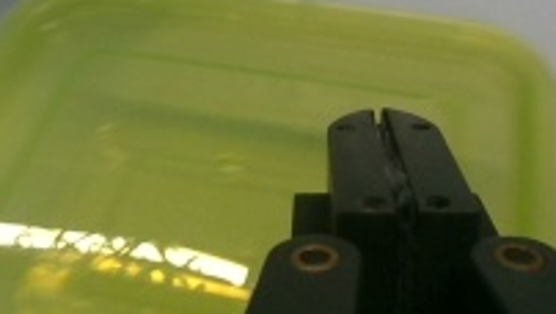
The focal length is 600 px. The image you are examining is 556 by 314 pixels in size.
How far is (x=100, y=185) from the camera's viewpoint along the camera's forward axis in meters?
0.198

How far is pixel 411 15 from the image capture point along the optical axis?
0.214m

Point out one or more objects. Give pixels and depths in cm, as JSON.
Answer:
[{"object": "tray", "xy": [155, 141], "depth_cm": 20.4}]

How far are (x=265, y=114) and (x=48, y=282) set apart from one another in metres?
0.084

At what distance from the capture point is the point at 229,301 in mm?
175

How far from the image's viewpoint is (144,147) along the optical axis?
20.4cm

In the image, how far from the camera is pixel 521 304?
0.210ft

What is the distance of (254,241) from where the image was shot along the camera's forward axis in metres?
0.183

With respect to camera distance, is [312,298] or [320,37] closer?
[312,298]

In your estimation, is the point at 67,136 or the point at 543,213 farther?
the point at 67,136

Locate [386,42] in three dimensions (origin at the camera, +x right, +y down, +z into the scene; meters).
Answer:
(0.040, -0.042, 0.215)

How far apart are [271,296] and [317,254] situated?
11 millimetres

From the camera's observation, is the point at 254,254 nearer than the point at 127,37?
Yes

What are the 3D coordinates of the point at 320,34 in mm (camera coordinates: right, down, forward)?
(16, -45, 218)

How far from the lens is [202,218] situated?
189mm

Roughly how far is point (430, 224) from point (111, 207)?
13.5 cm

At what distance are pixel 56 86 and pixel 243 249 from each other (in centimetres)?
9.4

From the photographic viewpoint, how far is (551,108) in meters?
0.197
